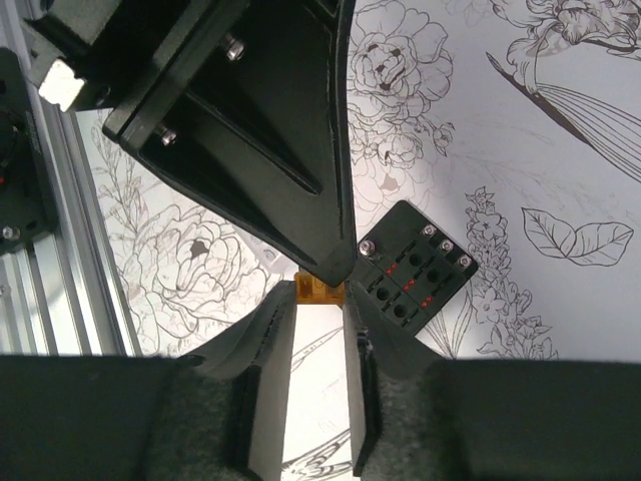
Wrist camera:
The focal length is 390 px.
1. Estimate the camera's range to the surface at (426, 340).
26.0 cm
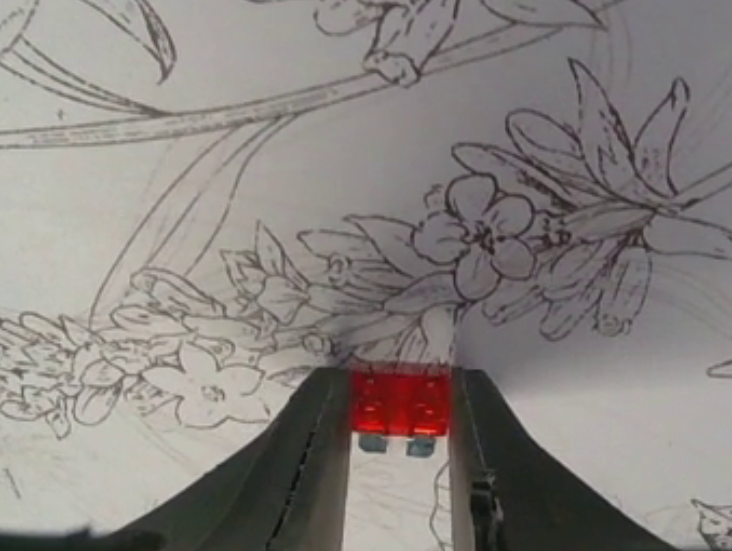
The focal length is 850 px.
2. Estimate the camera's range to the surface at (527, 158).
12.6 cm
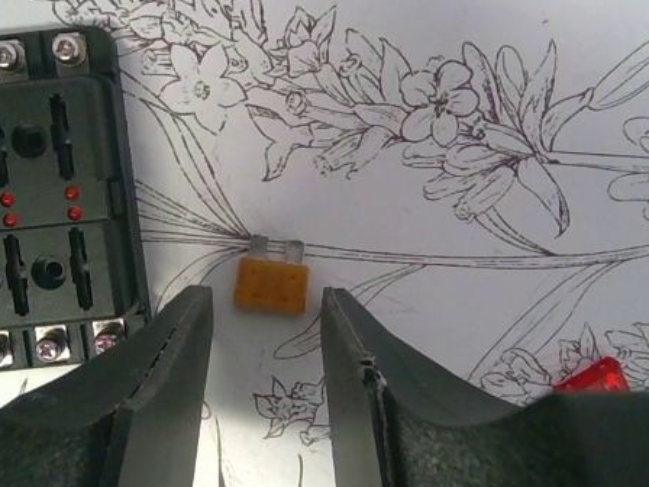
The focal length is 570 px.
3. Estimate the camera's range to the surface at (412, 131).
15.0 cm
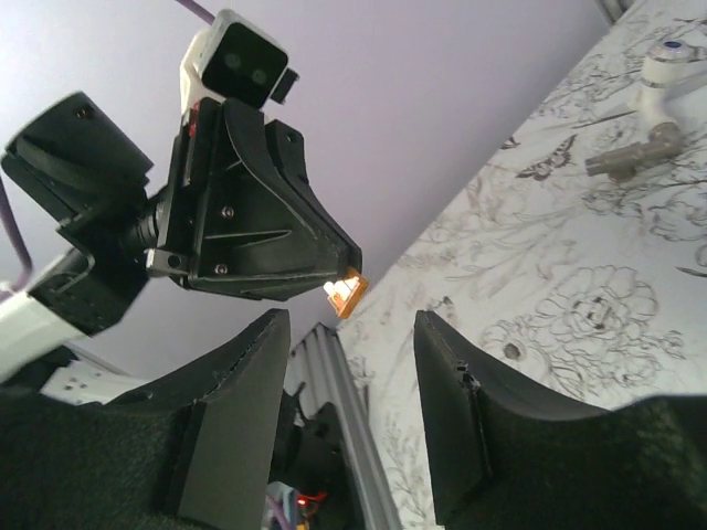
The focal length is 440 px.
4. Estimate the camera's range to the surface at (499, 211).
59.0 cm
